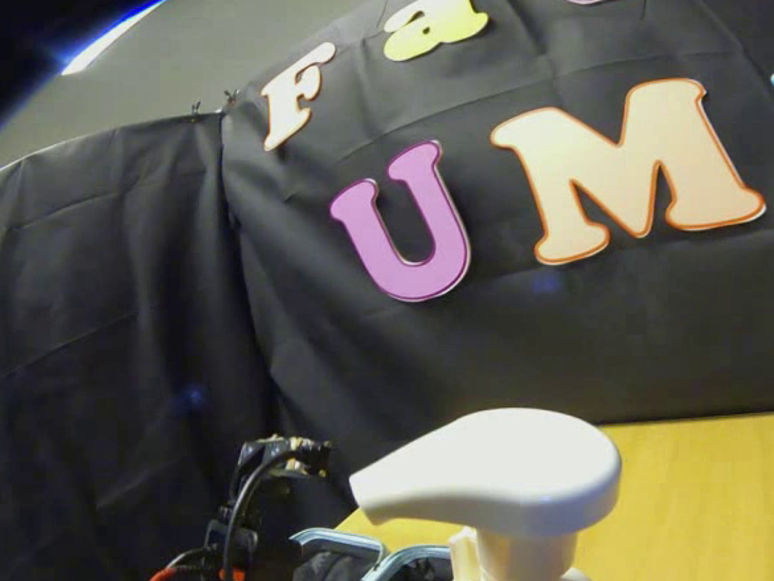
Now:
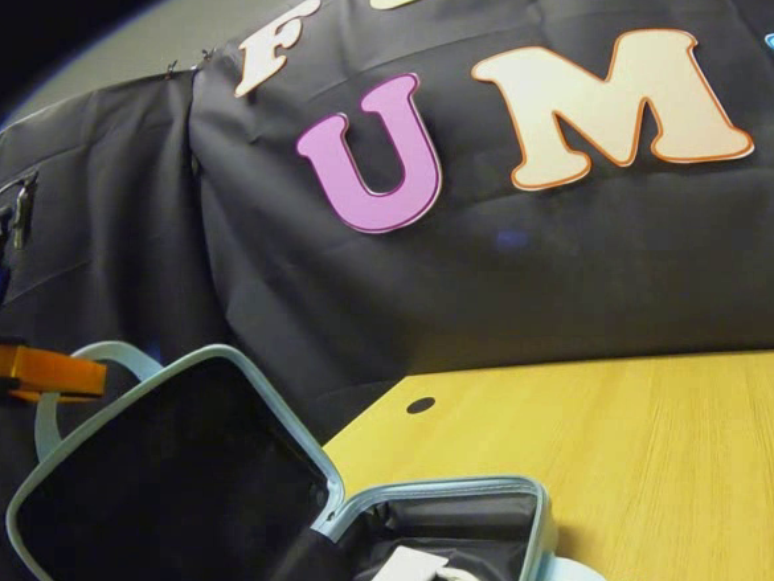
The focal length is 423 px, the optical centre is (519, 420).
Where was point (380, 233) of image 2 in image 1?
[416, 302]
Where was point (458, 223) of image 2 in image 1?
[488, 293]
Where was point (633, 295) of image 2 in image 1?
[654, 362]
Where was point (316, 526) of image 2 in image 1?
[365, 578]
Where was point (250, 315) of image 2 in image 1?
[293, 372]
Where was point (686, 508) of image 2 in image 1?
[690, 573]
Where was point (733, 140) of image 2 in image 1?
[745, 202]
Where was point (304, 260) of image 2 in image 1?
[344, 322]
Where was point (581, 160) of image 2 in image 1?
[600, 232]
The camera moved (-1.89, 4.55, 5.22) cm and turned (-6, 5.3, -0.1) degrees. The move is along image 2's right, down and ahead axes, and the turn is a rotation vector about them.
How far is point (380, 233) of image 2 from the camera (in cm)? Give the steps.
Same point in image 1: (416, 302)
Lens distortion: too large to triangulate
Depth ≈ 68.1 cm
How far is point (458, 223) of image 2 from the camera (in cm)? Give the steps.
Same point in image 1: (488, 293)
Lens distortion: too large to triangulate
Depth ≈ 64.2 cm
